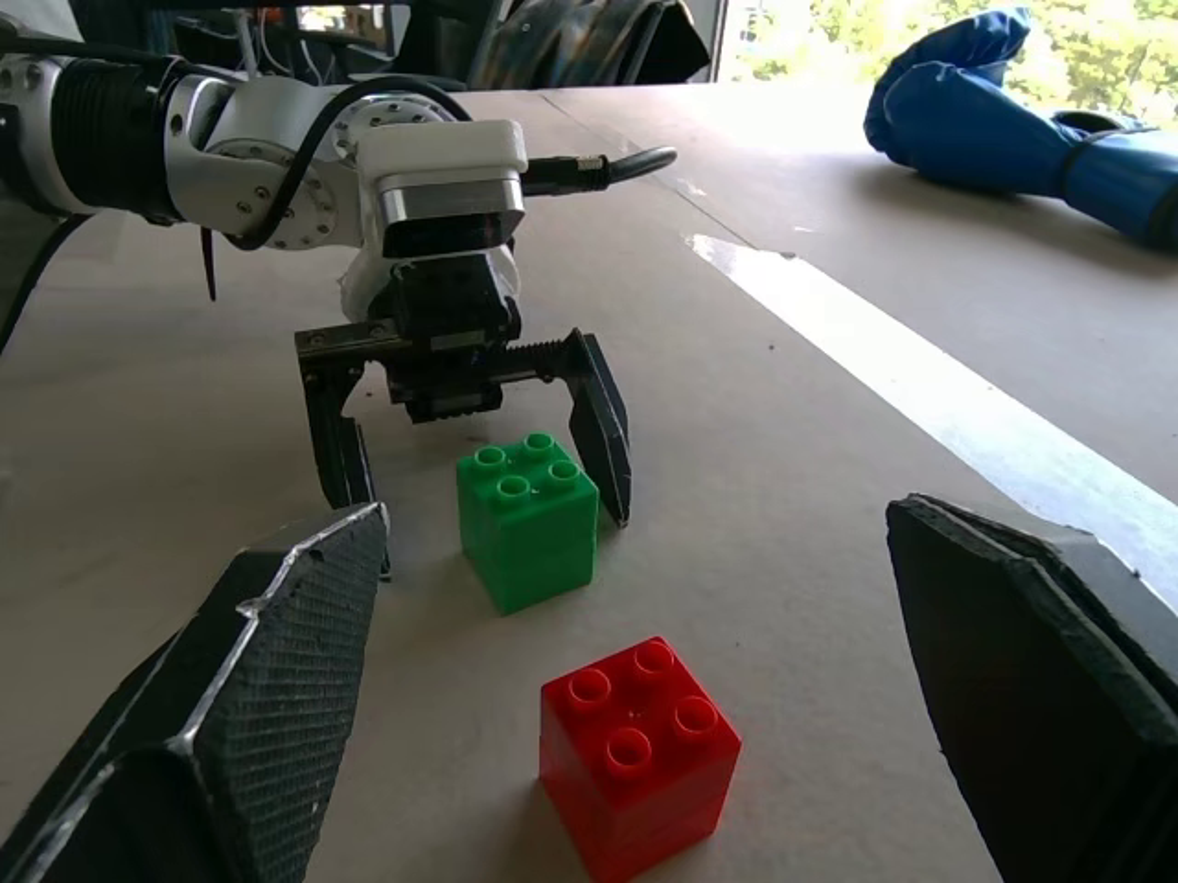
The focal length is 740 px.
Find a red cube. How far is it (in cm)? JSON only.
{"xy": [639, 753], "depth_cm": 14.3}
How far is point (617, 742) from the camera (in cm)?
14.3
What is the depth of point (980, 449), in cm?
28.9
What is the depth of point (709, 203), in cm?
50.4
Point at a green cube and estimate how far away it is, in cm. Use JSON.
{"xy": [525, 497], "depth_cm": 20.0}
